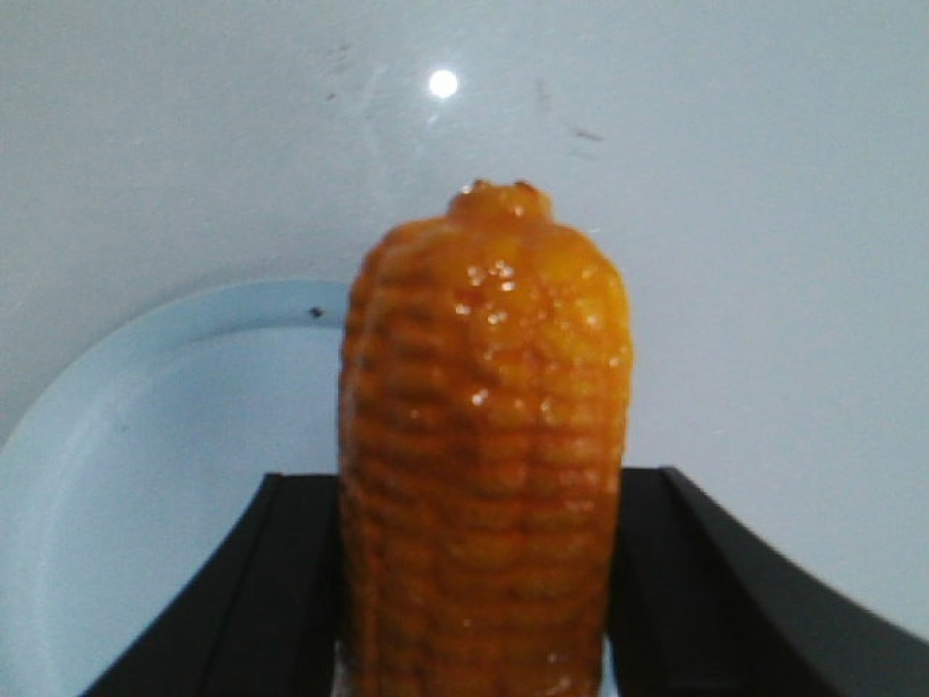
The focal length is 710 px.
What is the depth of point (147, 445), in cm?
22.1
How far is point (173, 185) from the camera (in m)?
0.236
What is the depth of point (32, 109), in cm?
23.4
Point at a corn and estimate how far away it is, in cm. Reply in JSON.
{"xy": [488, 344], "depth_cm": 8.4}
